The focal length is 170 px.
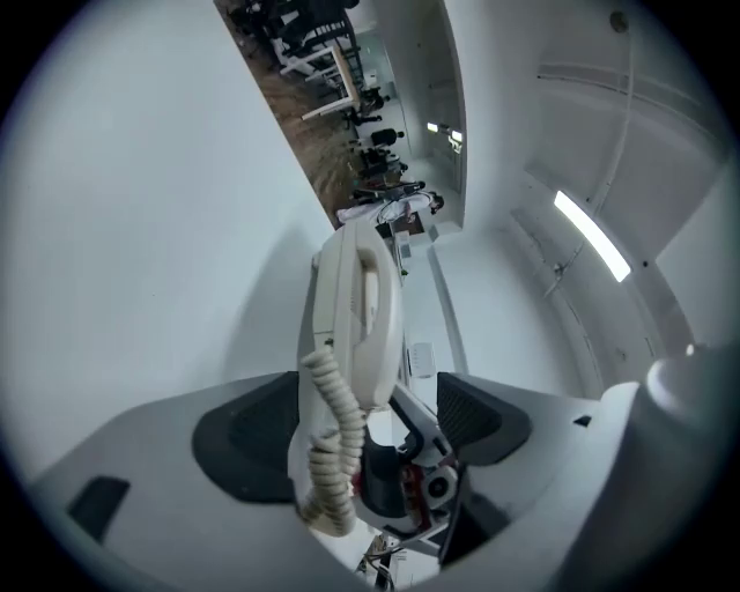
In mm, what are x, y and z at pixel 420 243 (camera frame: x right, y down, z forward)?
(1048, -976, 3405)

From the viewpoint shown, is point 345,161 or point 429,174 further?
point 429,174

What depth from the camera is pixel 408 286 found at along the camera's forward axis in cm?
298.3

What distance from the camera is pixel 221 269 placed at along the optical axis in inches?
4.48

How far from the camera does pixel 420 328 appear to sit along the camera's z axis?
8.255 feet

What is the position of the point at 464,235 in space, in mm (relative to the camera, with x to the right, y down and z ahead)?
(1895, -1114, 3133)

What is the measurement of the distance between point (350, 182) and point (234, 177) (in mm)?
4180

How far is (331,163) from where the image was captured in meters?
2.514

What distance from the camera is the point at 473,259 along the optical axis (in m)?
2.786

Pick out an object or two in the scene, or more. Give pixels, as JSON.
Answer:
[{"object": "handset", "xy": [386, 327]}]

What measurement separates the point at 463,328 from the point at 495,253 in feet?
5.243

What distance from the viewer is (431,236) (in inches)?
132.65

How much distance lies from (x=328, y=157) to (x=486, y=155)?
2.491m

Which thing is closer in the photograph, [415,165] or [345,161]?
[345,161]

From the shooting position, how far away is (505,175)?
7.000ft

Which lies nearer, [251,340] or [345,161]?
[251,340]

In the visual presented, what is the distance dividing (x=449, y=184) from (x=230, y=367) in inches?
225.38

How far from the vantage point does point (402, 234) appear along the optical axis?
2.937 metres
